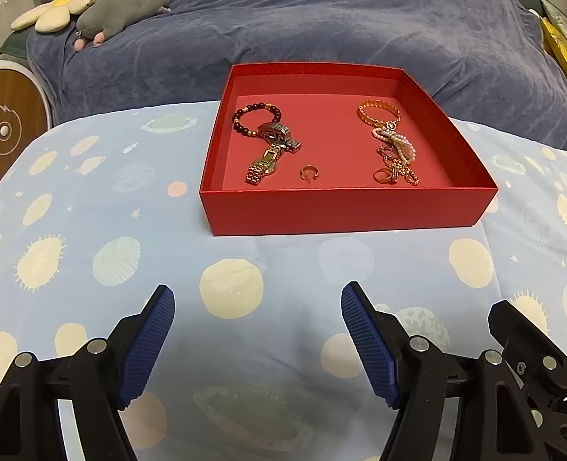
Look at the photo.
Question: How far does the spot at (336, 26) lie from the point of view of this shot?
(A) 0.291 metres
(B) 0.625 metres
(C) 1.342 metres
(D) 2.882 metres
Answer: B

Question: Estimate depth: the red tray at (348, 212).
(A) 0.117 metres
(B) 0.333 metres
(C) 0.197 metres
(D) 0.069 metres
Answer: C

Question: Compute the depth of the blue-grey cover at (303, 4) in camera coordinates.
(A) 0.768 metres
(B) 0.230 metres
(C) 0.514 metres
(D) 0.344 metres
Answer: A

Question: Of the spot at (403, 310) and the spot at (31, 160), which one is farther from the camera?
(A) the spot at (403, 310)
(B) the spot at (31, 160)
Answer: B

Question: What's the distance between the red tray at (348, 212) and the blue-grey cover at (303, 4)?
(A) 2.096 metres
(B) 0.979 metres
Answer: B

Question: Report the depth difference of the spot at (364, 63) with respect to the spot at (231, 142).
(A) 0.364 metres
(B) 0.741 metres
Answer: A

